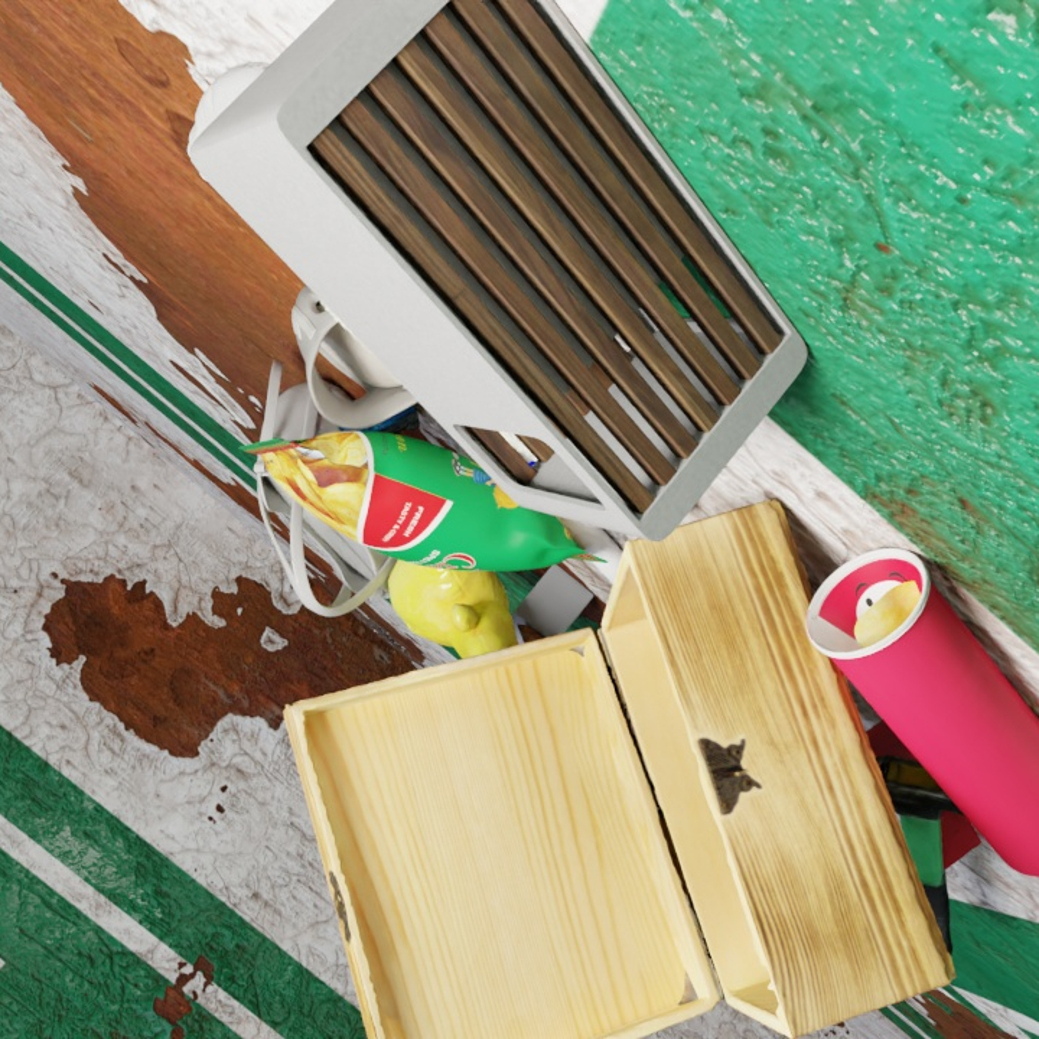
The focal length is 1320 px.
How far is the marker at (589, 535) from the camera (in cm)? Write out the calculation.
Opposite edges: (544, 461), (616, 572)
True size across the view: about 10.2 cm
Apparent size = sqrt((616 - 544)^2 + (572 - 461)^2) = 132 px
Depth = focal length * true size / apparent size = 1320 * 10.2 / 132 = 102.0 cm
